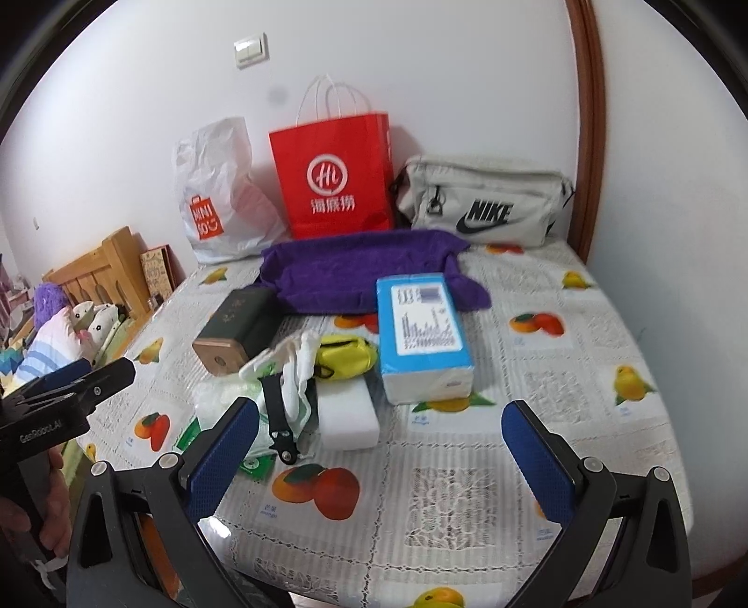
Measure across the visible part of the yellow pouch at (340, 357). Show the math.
True size ≈ 5.8 cm
Opposite edges: (316, 357), (377, 357)
Apparent size = 377 - 316 = 61 px
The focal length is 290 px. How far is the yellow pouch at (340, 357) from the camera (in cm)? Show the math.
Distance = focal length × true size / apparent size = 290 × 5.8 / 61 = 27.6 cm
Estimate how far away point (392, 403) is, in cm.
29.1
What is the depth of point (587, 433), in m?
0.23
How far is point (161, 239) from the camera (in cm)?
77.2
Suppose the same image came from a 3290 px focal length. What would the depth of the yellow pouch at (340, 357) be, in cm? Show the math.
Distance = focal length × true size / apparent size = 3290 × 5.8 / 61 = 312.8 cm
